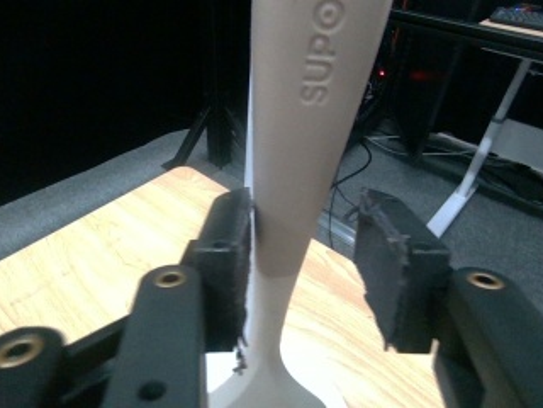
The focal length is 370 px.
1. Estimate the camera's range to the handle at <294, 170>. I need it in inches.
3.3 in
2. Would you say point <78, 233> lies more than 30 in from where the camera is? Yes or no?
No
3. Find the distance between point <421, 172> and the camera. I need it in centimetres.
186.5 cm
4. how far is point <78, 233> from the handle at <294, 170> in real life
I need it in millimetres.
529 mm
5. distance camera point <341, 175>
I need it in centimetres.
180.2 cm
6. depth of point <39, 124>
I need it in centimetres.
116.4 cm
